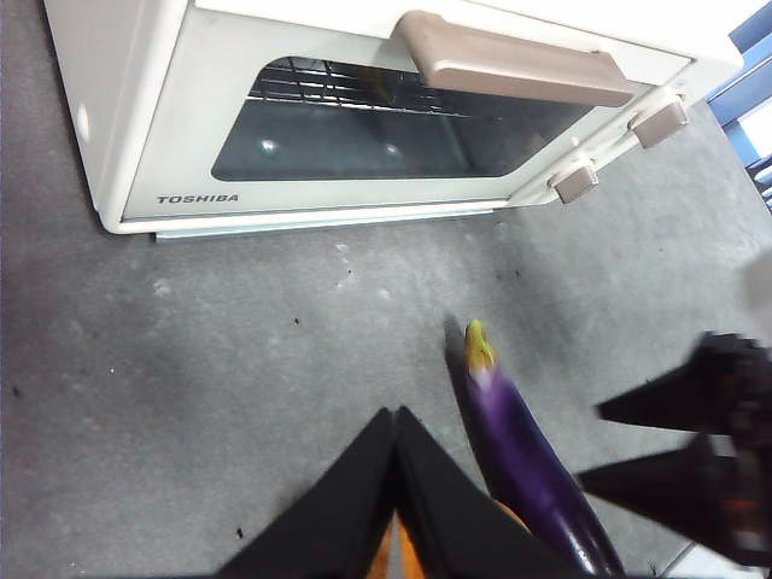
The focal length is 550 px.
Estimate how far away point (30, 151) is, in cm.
30.0
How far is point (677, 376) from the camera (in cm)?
31.1
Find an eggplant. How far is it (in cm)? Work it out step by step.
Position in the image: (526, 477)
Opposite edges: (486, 483), (550, 445)
Size in the image = sqrt((550 - 486)^2 + (483 - 445)^2) = 74 px
Physical size ≈ 4.9 cm
Depth = focal length * physical size / size in the image = 550 * 4.9 / 74 = 36.4 cm
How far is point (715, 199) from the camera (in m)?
0.772
